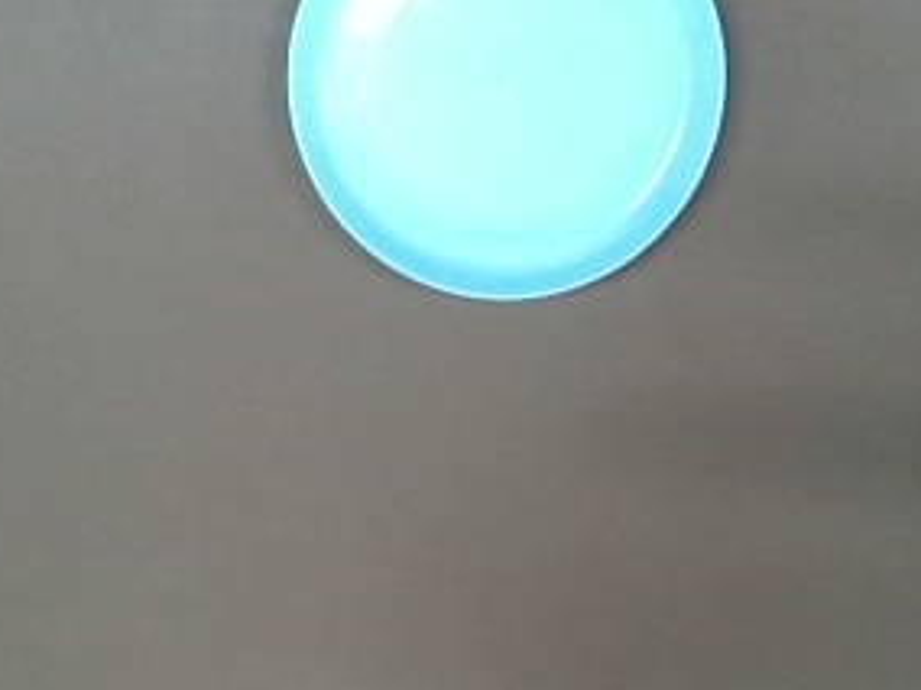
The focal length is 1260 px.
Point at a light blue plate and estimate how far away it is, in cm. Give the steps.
Position in the image: (510, 69)
Edge pixels: (290, 77), (724, 77)
Size in the image = 724 - 290 = 434 px
Physical size ~ 18.5 cm
Depth = focal length * physical size / size in the image = 1260 * 18.5 / 434 = 53.7 cm
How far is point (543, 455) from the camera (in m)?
0.589
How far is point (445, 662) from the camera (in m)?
0.619
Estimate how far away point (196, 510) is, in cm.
60.7
